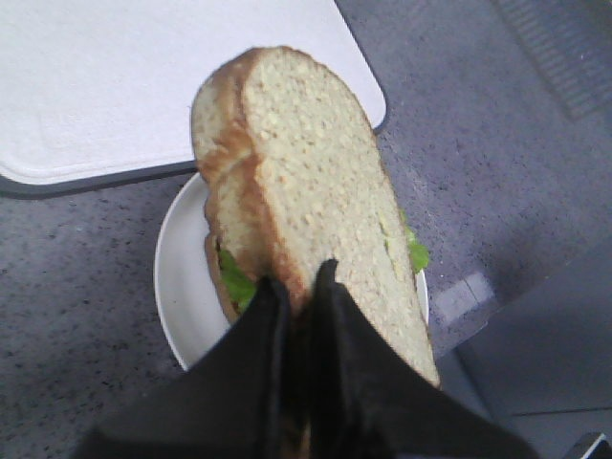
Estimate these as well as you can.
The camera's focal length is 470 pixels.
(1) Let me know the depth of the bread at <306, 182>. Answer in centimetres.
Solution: ~13.2 centimeters.
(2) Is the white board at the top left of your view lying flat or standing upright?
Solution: Lying flat
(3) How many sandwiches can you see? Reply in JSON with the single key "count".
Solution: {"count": 1}
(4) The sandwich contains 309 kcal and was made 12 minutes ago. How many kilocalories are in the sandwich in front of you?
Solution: The sandwich contains 309 kcal.
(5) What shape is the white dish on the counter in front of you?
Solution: Round
